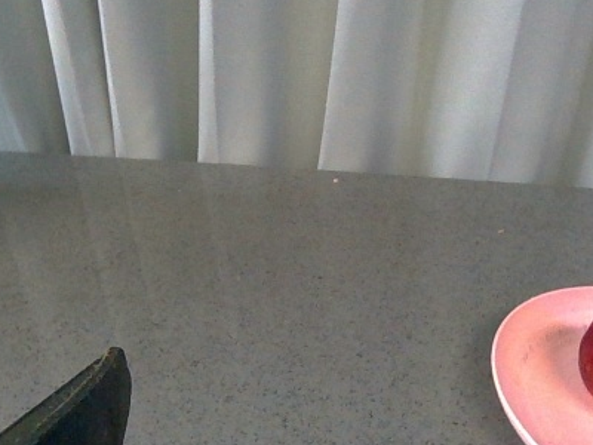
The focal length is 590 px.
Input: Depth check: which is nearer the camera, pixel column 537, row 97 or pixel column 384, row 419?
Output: Pixel column 384, row 419 is closer to the camera.
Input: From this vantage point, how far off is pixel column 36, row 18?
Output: About 0.731 meters from the camera.
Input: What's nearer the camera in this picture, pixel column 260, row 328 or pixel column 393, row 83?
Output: It looks like pixel column 260, row 328 is nearer.
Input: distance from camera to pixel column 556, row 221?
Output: 0.636 meters from the camera.
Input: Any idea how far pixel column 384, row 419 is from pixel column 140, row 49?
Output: Looks like 0.510 meters.
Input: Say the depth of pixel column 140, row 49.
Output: The camera is 0.696 meters from pixel column 140, row 49.
